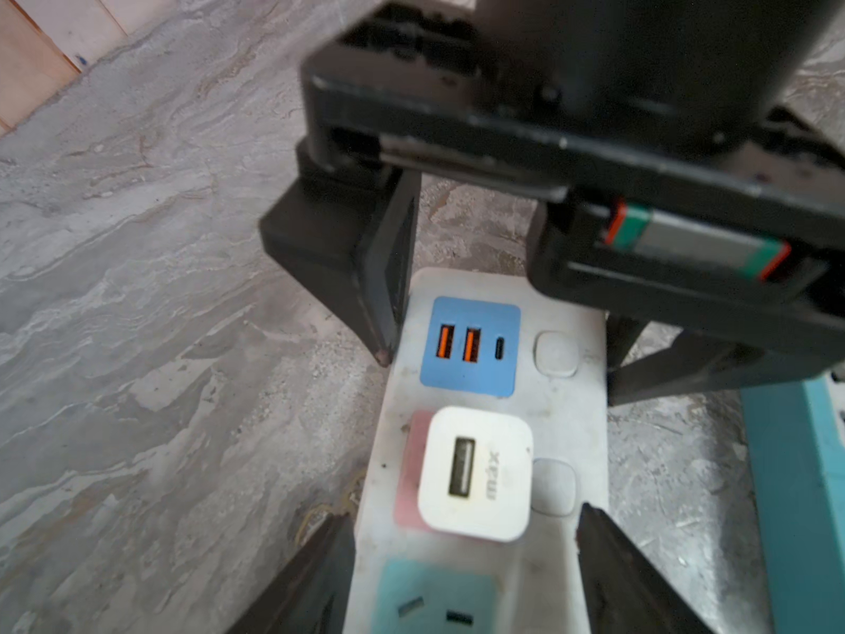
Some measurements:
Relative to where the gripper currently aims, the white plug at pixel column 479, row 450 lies 0.1 in right and 0.8 in up.
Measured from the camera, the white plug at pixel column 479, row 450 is 3.6 in away.
